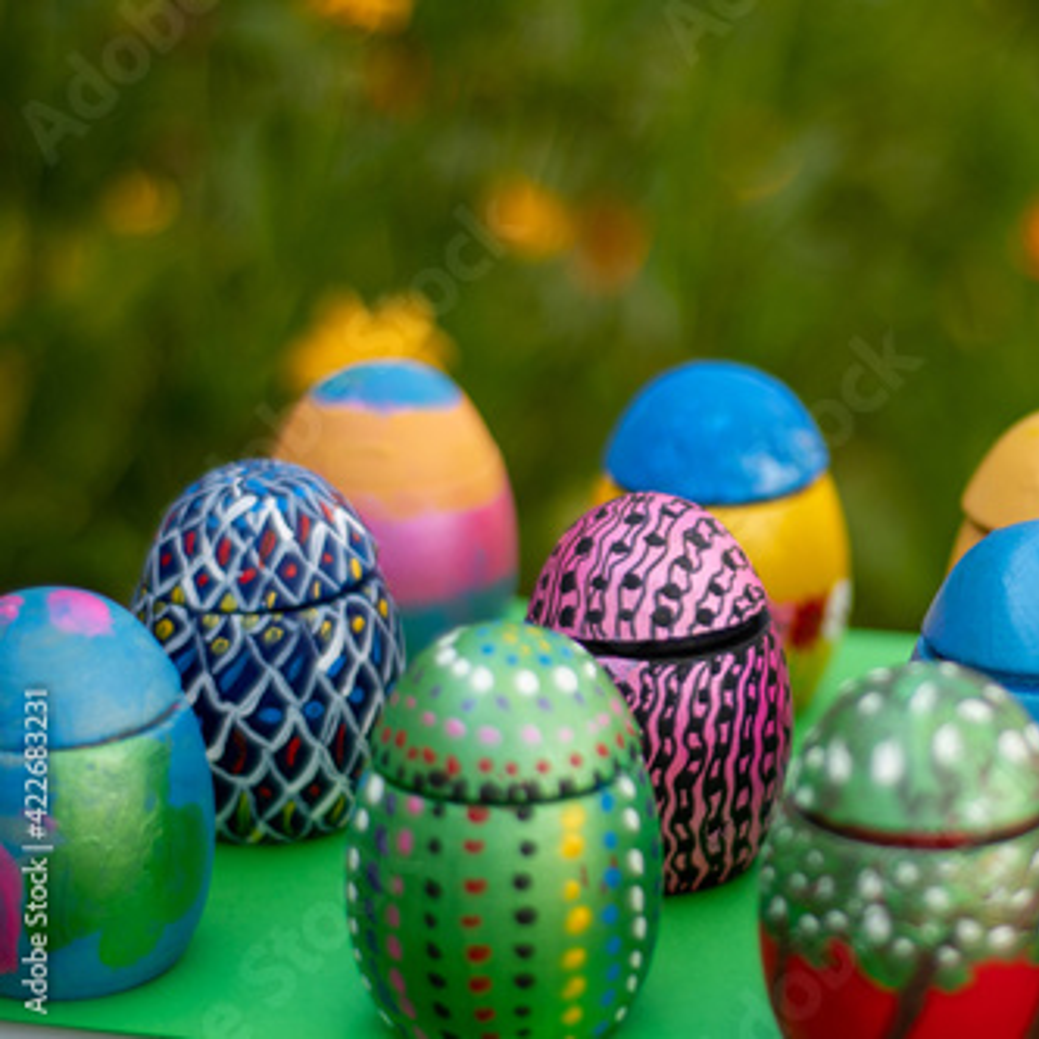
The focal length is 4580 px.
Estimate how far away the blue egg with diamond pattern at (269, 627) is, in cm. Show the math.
Edge pixels: (206, 472), (341, 827)
Actual span: about 6.4 cm
Apparent span = sqrt((341 - 206)^2 + (827 - 472)^2) = 380 px
Depth = focal length * actual span / apparent span = 4580 * 6.4 / 380 = 77.1 cm
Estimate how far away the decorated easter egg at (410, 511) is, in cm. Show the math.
Edge pixels: (333, 372), (501, 614)
Actual span: about 5.4 cm
Apparent span = sqrt((501 - 333)^2 + (614 - 372)^2) = 295 px
Depth = focal length * actual span / apparent span = 4580 * 5.4 / 295 = 83.8 cm
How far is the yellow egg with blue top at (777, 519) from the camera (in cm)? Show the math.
Edge pixels: (633, 396), (848, 619)
Actual span: about 5.6 cm
Apparent span = sqrt((848 - 633)^2 + (619 - 396)^2) = 310 px
Depth = focal length * actual span / apparent span = 4580 * 5.6 / 310 = 82.7 cm
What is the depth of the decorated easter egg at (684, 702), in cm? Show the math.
Edge pixels: (575, 520), (753, 862)
Actual span: about 6.3 cm
Apparent span = sqrt((753 - 575)^2 + (862 - 520)^2) = 386 px
Depth = focal length * actual span / apparent span = 4580 * 6.3 / 386 = 74.8 cm
